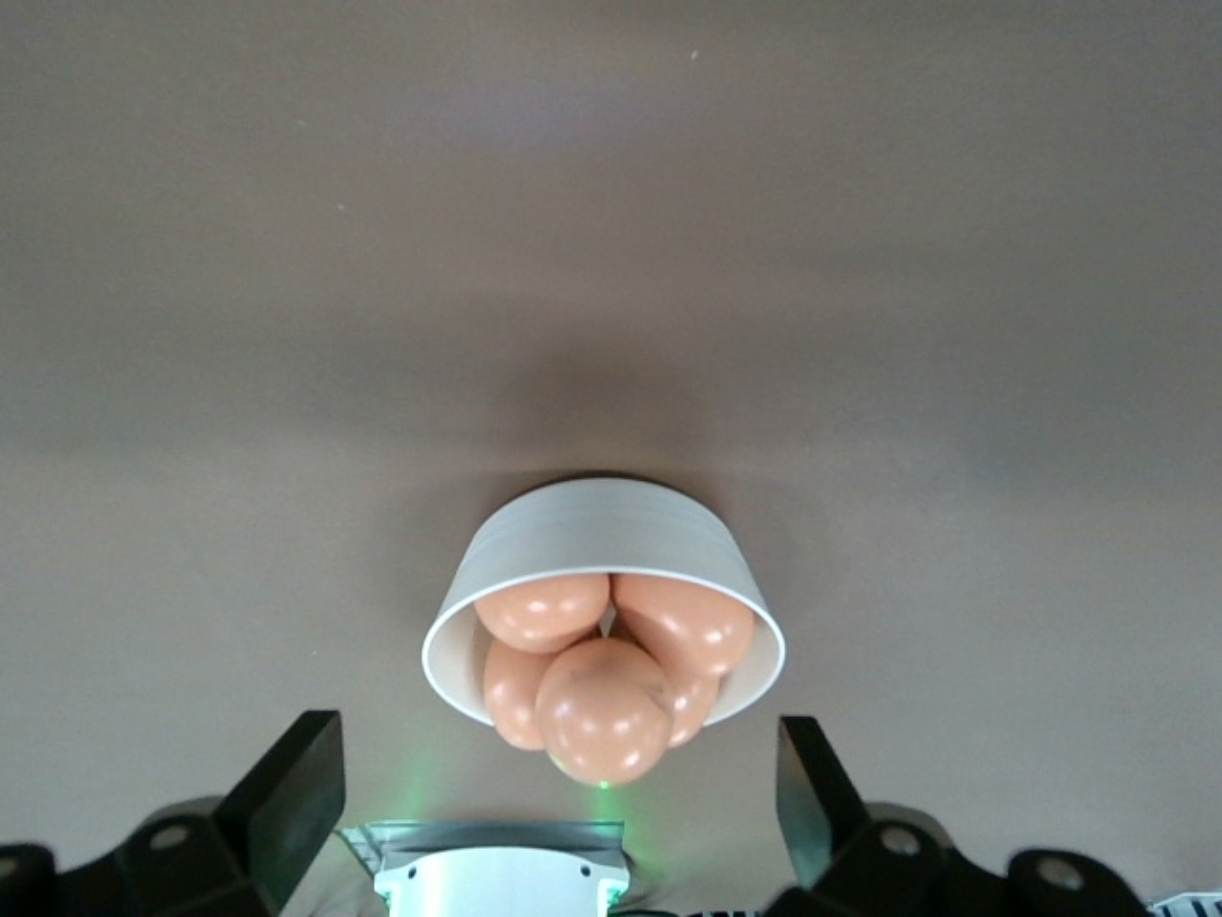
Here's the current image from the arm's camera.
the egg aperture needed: 0.040 metres.
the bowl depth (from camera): 0.214 metres.
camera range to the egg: 0.208 metres.
